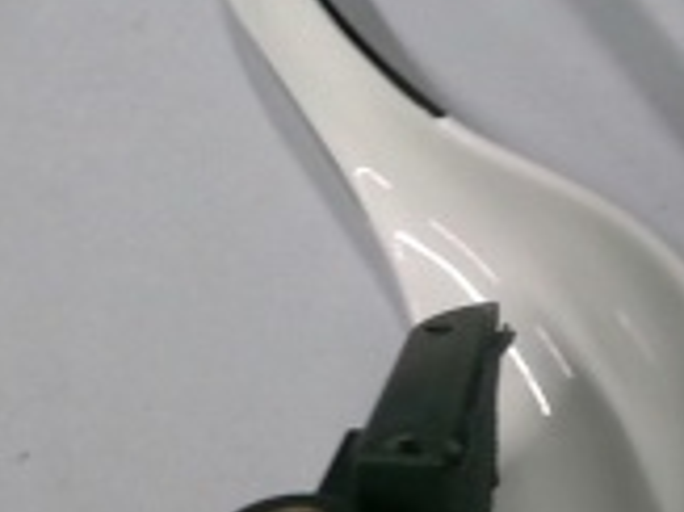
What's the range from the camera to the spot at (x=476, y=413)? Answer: 76 millimetres
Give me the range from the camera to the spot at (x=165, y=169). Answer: 149 millimetres
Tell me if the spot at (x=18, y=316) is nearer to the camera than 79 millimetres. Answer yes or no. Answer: No
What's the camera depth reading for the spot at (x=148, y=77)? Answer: 158 millimetres
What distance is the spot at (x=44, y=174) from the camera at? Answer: 156 millimetres
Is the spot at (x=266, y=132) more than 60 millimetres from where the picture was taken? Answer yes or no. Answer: Yes
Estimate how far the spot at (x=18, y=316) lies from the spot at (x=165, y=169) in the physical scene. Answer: 30 millimetres
